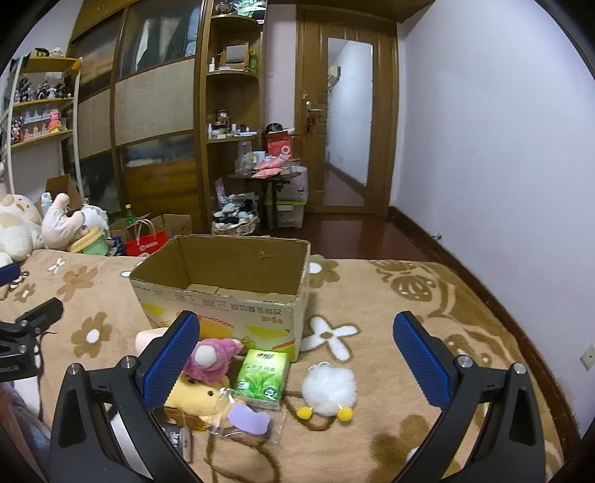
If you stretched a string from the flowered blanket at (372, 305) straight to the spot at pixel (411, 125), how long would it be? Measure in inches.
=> 73.2 in
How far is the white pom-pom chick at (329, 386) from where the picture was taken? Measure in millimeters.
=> 205 mm
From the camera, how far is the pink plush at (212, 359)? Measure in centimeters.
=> 17.9 cm
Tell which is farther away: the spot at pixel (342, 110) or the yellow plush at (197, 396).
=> The spot at pixel (342, 110)
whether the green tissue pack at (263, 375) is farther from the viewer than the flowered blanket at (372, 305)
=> No
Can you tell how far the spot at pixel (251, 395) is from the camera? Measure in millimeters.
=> 205 mm
